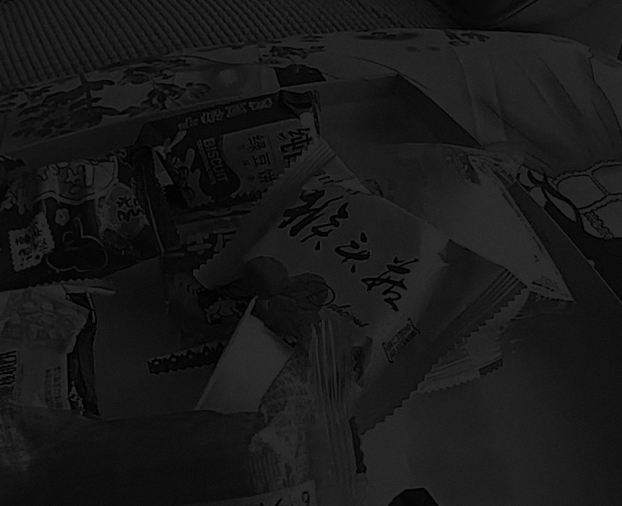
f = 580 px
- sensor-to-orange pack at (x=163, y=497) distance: 4 inches.
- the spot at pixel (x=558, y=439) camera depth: 7 inches.
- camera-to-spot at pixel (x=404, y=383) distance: 6 inches.
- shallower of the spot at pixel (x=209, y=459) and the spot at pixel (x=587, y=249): The spot at pixel (x=209, y=459).
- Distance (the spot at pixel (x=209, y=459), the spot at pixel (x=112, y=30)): 15 inches.
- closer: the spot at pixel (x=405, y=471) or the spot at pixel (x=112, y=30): The spot at pixel (x=405, y=471).
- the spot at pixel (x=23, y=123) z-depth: 12 inches.
